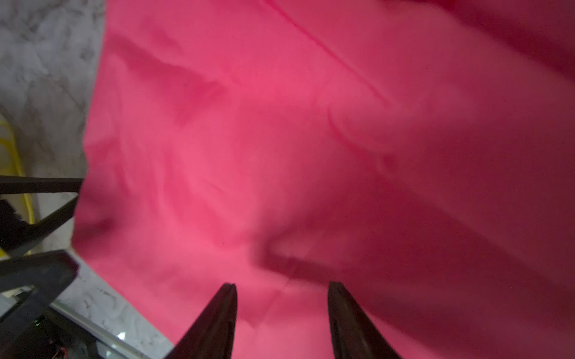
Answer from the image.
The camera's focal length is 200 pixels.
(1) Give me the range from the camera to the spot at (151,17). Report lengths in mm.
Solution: roughly 107 mm
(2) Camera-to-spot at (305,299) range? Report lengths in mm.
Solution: roughly 104 mm
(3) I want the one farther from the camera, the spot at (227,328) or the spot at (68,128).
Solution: the spot at (68,128)
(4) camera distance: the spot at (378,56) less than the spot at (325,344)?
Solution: yep
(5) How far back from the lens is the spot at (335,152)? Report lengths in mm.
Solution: roughly 90 mm
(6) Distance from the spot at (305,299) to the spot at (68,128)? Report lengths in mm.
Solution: roughly 267 mm
